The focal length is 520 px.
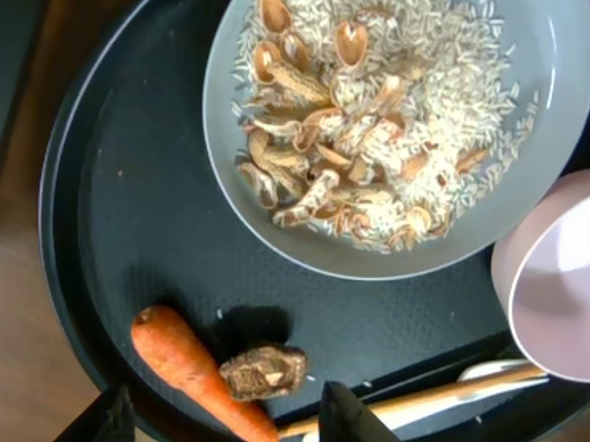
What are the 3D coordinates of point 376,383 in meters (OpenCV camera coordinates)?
(0.052, 0.106, 0.344)

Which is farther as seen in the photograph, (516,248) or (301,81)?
(516,248)

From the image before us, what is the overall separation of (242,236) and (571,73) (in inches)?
7.15

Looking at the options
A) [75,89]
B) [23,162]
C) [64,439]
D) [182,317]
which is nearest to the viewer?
[64,439]

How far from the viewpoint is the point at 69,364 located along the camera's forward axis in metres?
0.314

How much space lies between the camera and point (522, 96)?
27.5cm

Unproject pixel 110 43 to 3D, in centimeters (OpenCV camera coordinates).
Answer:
(-8.2, -7.9, 22.2)

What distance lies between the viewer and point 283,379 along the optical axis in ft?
1.016

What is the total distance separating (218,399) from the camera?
12.06 inches

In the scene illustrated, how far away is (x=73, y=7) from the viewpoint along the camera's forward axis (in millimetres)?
236

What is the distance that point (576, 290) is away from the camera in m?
0.326

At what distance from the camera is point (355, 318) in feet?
1.054

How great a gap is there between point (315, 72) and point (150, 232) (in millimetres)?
123

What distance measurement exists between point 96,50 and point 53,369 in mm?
206

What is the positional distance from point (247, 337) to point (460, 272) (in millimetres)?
133

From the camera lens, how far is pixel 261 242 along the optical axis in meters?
0.293

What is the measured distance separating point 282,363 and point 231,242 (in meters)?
0.079

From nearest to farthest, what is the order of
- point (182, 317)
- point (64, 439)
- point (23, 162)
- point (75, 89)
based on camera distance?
point (64, 439), point (75, 89), point (23, 162), point (182, 317)

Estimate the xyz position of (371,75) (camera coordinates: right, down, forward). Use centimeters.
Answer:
(3.4, -6.7, 24.6)

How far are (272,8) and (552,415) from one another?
307 mm

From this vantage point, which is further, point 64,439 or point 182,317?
point 182,317

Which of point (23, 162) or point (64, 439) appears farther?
point (23, 162)

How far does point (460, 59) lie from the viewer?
256 mm
